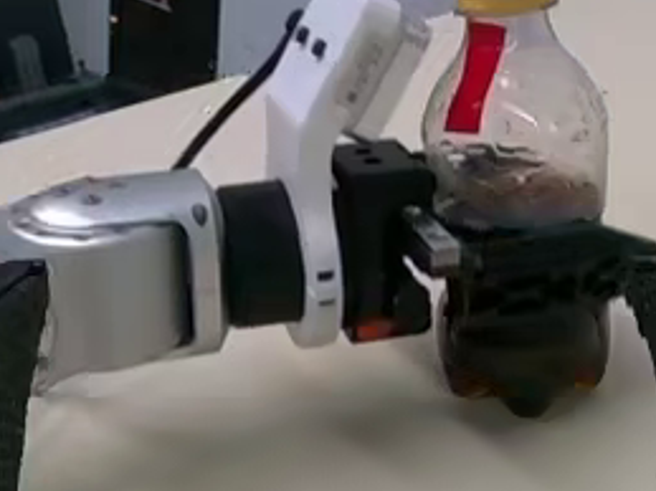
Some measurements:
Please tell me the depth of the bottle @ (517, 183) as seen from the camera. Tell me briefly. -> Roughly 31.5 cm from the viewpoint.
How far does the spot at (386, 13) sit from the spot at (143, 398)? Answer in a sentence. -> I get 17.7 cm.
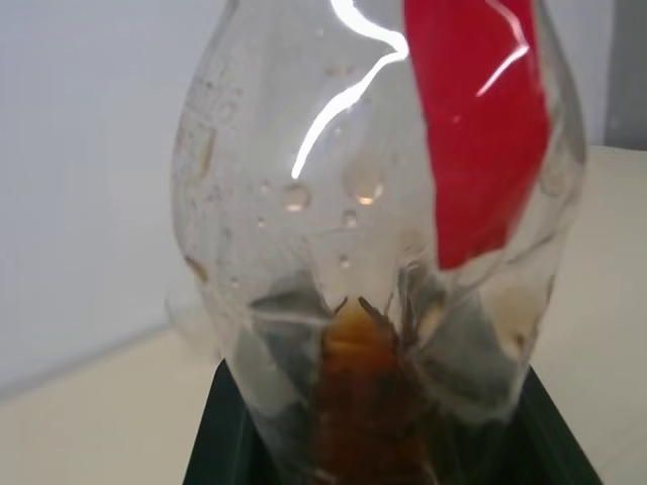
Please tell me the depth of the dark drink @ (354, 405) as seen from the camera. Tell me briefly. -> Roughly 7.3 cm from the viewpoint.
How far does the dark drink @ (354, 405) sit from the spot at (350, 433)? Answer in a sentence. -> I get 0.5 cm.
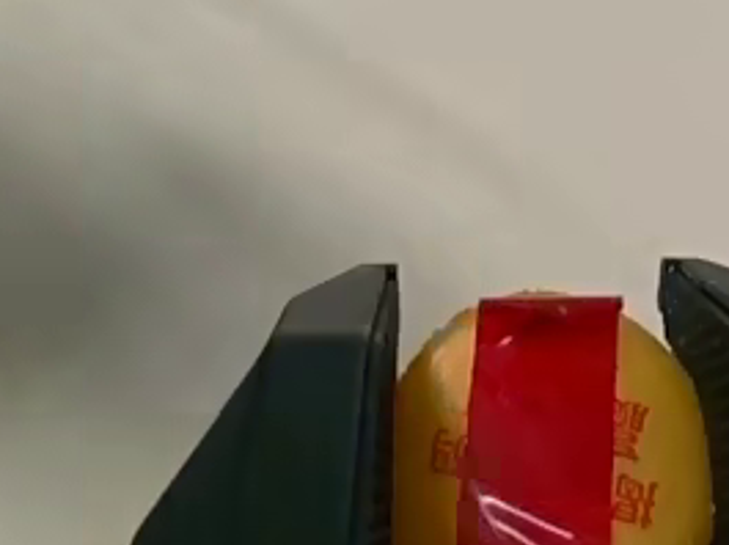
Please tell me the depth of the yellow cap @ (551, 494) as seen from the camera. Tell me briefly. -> Roughly 7.7 cm from the viewpoint.
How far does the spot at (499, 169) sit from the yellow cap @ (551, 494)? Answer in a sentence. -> I get 15.2 cm.
